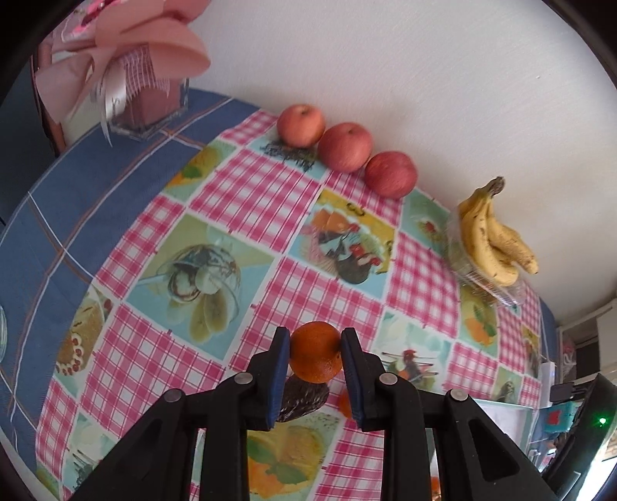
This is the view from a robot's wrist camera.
distance camera to the spot at (145, 160)	0.239 meters.
the spot at (356, 399) camera distance	0.070 meters.
depth at the checked tablecloth at (246, 200)	0.255 meters.
farther from viewpoint the spot at (267, 171) vs the mandarin at (315, 353)	The spot at (267, 171).
estimated depth of the spot at (486, 308)	0.317 meters.
the spot at (418, 159) camera depth	0.342 meters.
